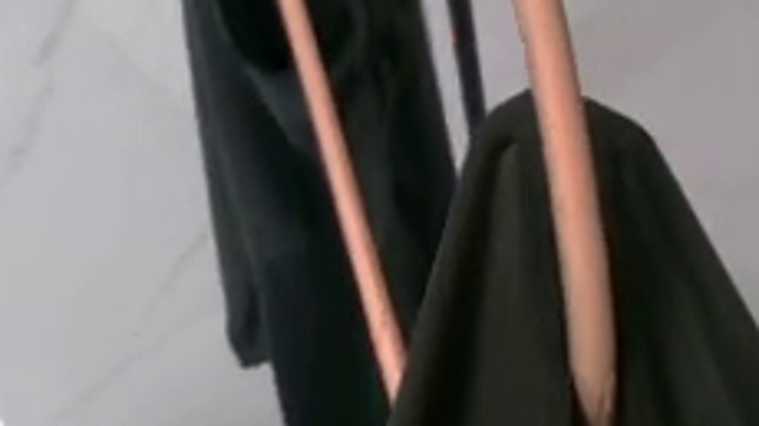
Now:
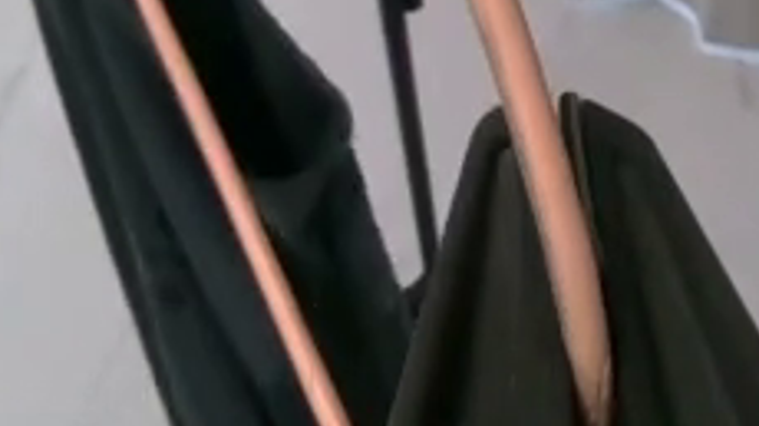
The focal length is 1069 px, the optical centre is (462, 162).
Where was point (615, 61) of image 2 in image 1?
out of view
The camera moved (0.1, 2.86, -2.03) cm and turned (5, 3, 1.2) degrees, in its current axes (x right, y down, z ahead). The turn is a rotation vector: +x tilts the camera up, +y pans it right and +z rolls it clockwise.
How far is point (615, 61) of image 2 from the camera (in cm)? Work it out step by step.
Same point in image 1: out of view, so can't triangulate
Depth by eye: about 160.3 cm
